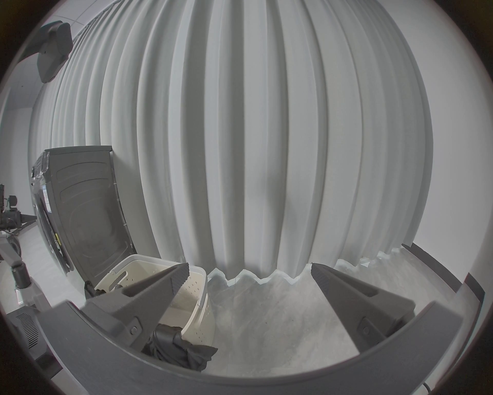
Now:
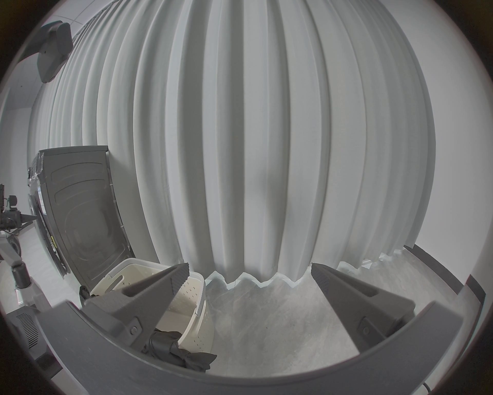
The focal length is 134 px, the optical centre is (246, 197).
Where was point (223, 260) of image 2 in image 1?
[224, 257]
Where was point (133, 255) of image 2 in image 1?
[136, 253]
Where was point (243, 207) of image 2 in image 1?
[243, 206]
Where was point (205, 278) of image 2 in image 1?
[207, 273]
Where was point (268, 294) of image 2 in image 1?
[268, 290]
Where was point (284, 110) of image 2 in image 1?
[282, 113]
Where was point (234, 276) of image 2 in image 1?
[234, 273]
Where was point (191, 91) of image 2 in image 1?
[194, 94]
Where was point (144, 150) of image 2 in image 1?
[148, 150]
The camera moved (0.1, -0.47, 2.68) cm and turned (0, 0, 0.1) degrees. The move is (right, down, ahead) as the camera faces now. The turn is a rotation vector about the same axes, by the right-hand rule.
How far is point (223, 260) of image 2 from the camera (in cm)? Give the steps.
In image 1: (224, 257)
Lens distortion: small
Without the rotation = (224, 257) rotated by (0, 0, -0.1) degrees = (224, 257)
Disparity in y = 257 − 260 = -3 px, too small to triangulate
Depth ≈ 65.3 cm
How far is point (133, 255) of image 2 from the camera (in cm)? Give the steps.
In image 1: (136, 253)
Lens distortion: too large to triangulate
Depth ≈ 65.9 cm
